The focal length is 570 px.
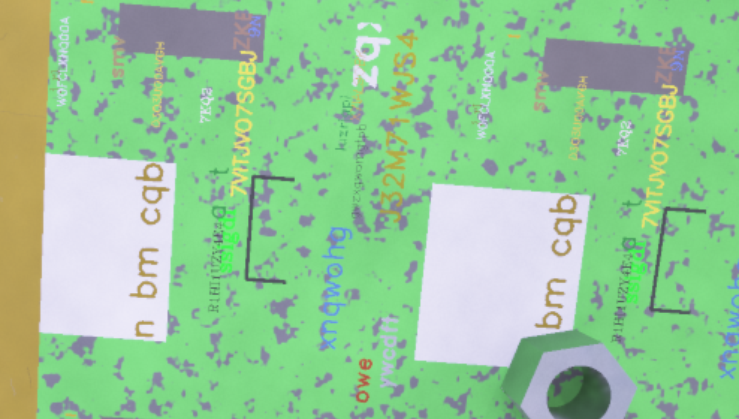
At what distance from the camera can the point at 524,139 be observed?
23.9 cm

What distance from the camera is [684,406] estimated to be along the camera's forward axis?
0.835ft

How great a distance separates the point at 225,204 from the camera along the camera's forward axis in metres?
0.22

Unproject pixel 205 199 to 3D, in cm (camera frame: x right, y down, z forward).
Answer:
(-6.6, -0.4, 22.1)

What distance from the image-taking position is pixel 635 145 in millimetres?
246

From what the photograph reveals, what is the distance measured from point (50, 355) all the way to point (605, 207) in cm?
23.2

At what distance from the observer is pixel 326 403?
0.761 feet

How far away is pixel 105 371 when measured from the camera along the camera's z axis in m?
0.22

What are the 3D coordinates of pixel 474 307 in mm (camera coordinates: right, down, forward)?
(41, 40, 239)

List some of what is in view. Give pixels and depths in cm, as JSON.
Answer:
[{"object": "nut", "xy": [587, 406], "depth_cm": 23.8}]

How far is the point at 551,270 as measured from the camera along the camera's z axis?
0.24 metres

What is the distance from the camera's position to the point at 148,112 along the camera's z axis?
0.22m
